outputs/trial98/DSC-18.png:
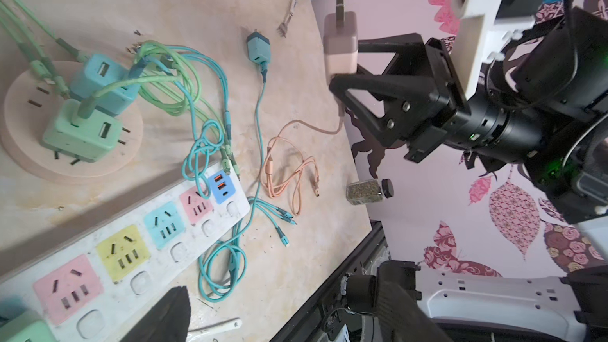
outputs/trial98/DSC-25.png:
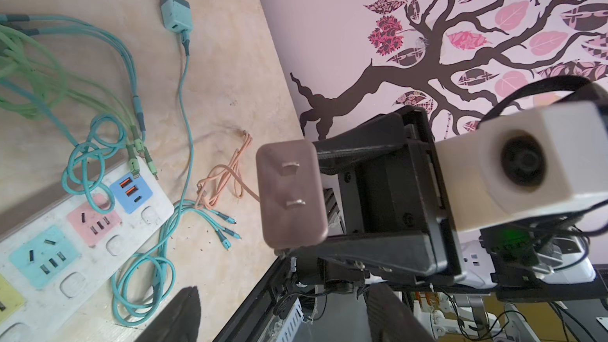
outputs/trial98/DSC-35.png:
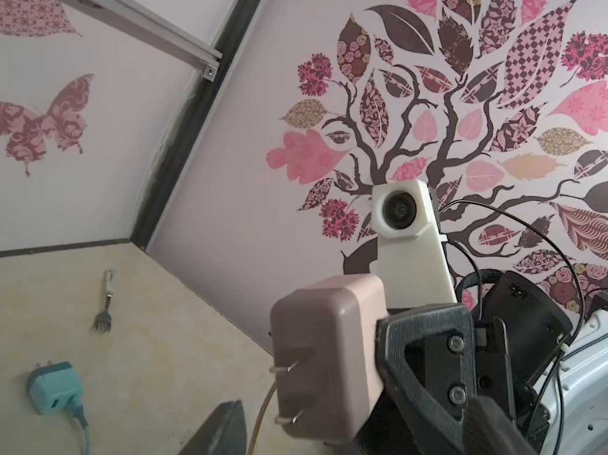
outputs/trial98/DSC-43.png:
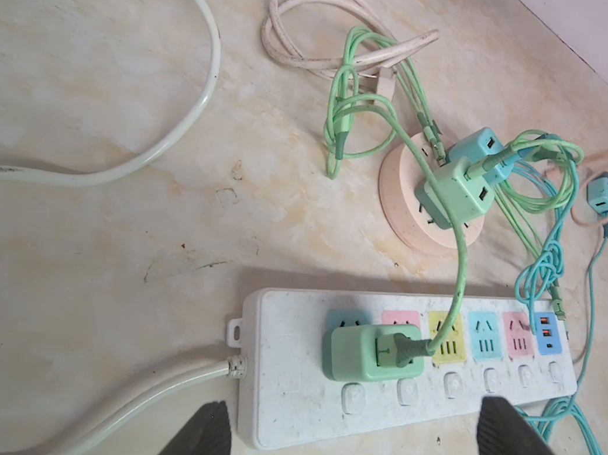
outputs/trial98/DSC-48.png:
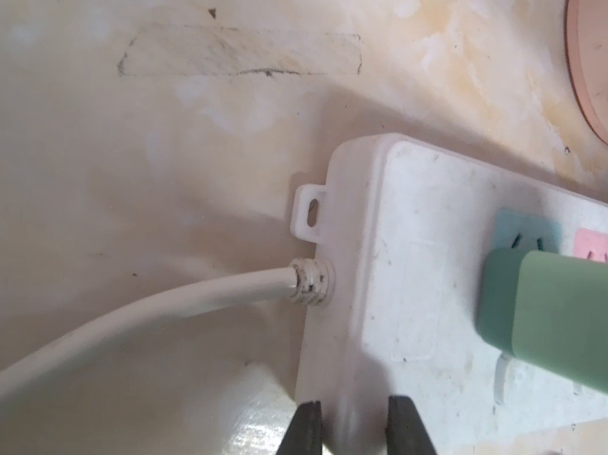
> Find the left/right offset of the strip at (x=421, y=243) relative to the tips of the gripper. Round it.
2 centimeters right
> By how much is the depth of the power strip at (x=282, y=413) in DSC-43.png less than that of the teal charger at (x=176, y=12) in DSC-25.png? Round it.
19 centimeters
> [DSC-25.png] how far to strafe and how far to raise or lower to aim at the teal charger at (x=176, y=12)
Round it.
16 centimeters left / 9 centimeters up
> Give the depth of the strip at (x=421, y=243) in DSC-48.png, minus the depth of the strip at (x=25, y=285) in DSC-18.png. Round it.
-8 centimeters
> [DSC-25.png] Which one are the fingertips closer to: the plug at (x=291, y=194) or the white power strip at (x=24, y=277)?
the plug
